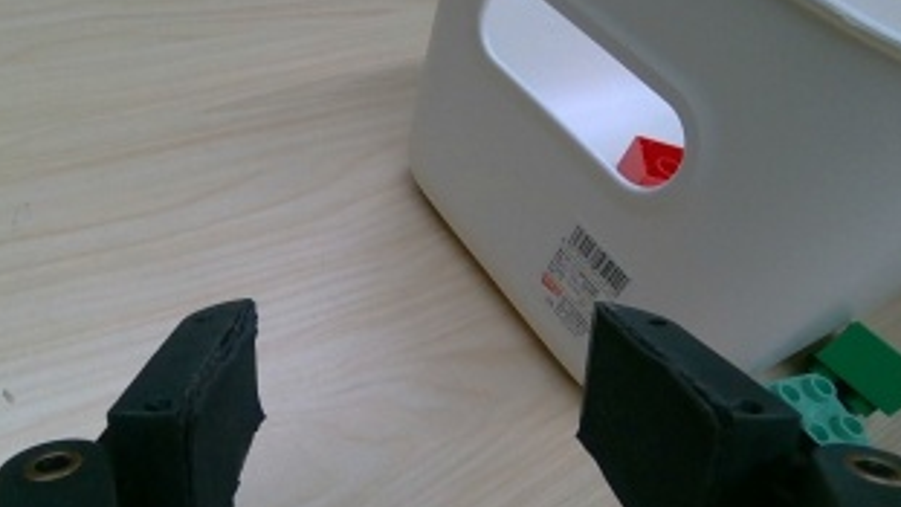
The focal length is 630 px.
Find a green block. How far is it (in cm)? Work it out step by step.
Position in the image: (858, 360)
Endpoints: (845, 399), (895, 350)
Size in the image = sqrt((895 - 845)^2 + (399 - 350)^2) = 70 px
True size: about 2.5 cm
Distance = focal length * true size / size in the image = 630 * 2.5 / 70 = 22.5 cm
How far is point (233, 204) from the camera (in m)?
0.27
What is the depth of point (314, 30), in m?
0.36
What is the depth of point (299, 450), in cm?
20.7
